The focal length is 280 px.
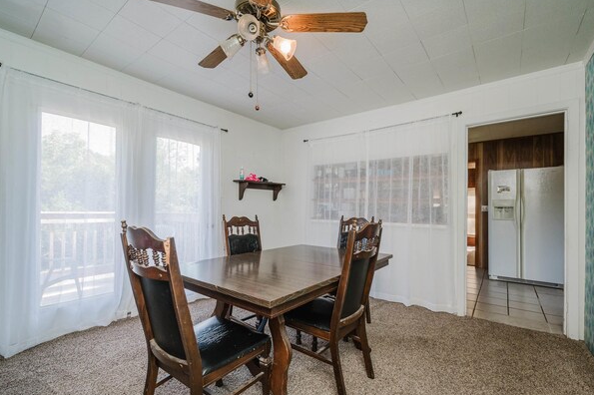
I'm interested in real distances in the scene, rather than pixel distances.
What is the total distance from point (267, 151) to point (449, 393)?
3607 millimetres

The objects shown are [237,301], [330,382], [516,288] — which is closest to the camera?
[237,301]

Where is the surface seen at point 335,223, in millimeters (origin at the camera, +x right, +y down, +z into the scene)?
(551, 379, 3923)

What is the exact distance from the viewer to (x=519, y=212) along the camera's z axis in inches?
171

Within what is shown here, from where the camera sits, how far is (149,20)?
1969mm

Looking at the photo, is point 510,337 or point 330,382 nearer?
point 330,382

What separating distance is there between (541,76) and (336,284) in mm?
2773

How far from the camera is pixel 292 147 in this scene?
4.53m

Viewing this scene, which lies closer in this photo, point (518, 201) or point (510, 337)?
point (510, 337)

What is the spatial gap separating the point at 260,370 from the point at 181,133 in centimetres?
261

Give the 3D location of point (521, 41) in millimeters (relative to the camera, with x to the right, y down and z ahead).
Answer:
(1730, -1200, 2165)

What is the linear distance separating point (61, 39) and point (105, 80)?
454mm

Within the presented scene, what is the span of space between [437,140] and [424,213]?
852 mm

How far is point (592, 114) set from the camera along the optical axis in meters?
2.22

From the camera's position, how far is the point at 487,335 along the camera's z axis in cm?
245

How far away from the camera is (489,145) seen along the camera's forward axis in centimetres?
503

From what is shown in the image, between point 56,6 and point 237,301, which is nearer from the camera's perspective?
point 237,301

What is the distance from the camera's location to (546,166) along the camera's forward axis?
4556 mm

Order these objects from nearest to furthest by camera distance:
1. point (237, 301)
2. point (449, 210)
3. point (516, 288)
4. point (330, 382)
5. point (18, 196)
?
point (237, 301), point (330, 382), point (18, 196), point (449, 210), point (516, 288)

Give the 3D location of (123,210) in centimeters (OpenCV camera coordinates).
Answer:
(-168, 13, 268)

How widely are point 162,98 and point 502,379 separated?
12.7 ft

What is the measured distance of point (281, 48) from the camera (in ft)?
5.42

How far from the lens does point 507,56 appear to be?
7.78 ft
